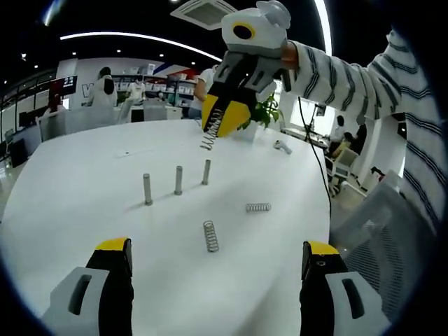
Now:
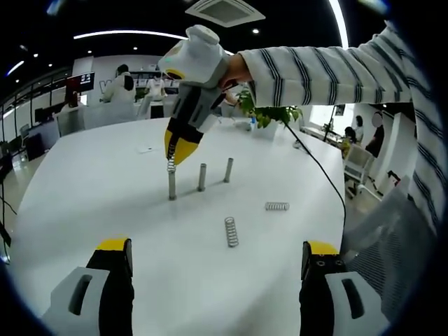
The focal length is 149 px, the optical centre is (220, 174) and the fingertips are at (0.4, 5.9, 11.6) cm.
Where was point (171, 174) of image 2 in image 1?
[145, 179]
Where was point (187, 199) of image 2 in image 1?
[164, 204]
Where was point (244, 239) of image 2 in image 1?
[225, 244]
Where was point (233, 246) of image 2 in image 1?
[213, 251]
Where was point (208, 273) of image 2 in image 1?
[188, 280]
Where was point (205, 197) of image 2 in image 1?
[183, 201]
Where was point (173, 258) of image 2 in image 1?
[151, 265]
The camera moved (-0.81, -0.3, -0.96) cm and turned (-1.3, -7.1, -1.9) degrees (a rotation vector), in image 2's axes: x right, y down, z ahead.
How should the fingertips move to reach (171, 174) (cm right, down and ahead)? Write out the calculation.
Same point in image 1: (145, 179)
Lens distortion: small
Without the rotation = (145, 179) rotated by (1.3, 7.1, 1.9) degrees = (167, 173)
Disparity in x = 167 - 171 = -4 px, too small to triangulate
Estimated depth ≈ 24.3 cm
Right of the camera ≈ -8.4 cm
Down from the camera ≈ 0.0 cm
From the fingertips = (right, down, depth) - fingertips = (-8.4, 0.0, 24.3) - (0.4, 5.9, 11.6) = (-8.8, -5.9, 12.7) cm
Would the fingertips close on that exact spot? no
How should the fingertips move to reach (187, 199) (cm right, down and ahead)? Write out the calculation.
Same point in image 1: (164, 204)
Lens distortion: small
Without the rotation = (164, 204) rotated by (1.3, 7.1, 1.9) degrees = (184, 198)
Disparity in x = 184 - 187 = -3 px, too small to triangulate
Estimated depth ≈ 27.7 cm
Right of the camera ≈ -6.3 cm
Down from the camera ≈ 4.8 cm
From the fingertips = (right, down, depth) - fingertips = (-6.3, 4.8, 27.7) - (0.4, 5.9, 11.6) = (-6.7, -1.1, 16.1) cm
Would the fingertips close on that exact spot? no
